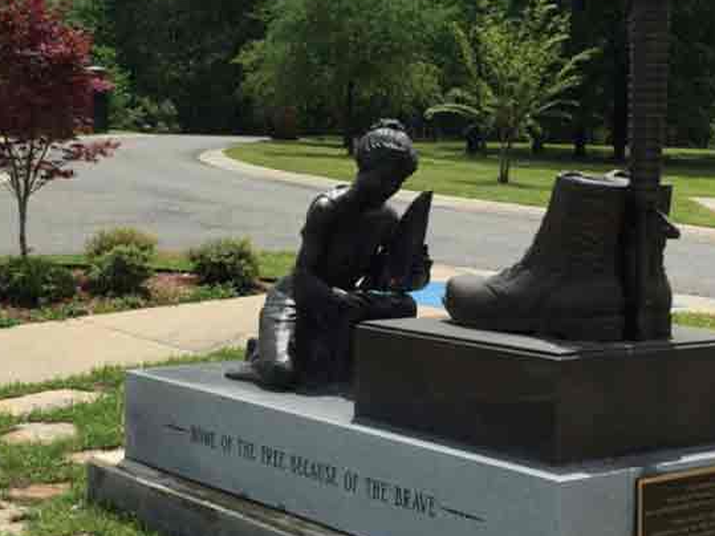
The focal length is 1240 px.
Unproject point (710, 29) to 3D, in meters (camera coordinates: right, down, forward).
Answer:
(12.00, -8.10, 43.03)

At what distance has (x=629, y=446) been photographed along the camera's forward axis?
4.22m

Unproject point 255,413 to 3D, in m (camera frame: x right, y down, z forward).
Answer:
(-0.43, 0.61, 5.20)

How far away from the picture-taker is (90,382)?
8661 mm

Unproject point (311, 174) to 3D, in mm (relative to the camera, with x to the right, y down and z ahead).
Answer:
(-1125, -2257, 30063)

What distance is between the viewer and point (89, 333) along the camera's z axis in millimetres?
10633

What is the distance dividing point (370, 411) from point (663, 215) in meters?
1.32

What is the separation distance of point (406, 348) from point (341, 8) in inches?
1444

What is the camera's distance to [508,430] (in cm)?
418

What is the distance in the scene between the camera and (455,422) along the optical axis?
441 centimetres

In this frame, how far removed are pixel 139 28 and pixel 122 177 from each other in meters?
40.0

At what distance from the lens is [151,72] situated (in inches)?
2565

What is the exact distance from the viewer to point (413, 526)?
4393 millimetres

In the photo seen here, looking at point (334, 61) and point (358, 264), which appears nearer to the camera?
point (358, 264)

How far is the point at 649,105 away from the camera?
4.25 metres

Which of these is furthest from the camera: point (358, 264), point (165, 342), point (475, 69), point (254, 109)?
point (254, 109)

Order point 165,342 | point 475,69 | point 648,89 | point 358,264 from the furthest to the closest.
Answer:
point 475,69 → point 165,342 → point 358,264 → point 648,89

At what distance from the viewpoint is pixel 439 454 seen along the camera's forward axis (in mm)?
4307

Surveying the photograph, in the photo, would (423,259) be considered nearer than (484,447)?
No

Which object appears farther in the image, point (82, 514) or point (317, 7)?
point (317, 7)

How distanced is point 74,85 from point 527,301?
9597 millimetres

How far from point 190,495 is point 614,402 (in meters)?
2.10

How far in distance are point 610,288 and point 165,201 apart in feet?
63.8
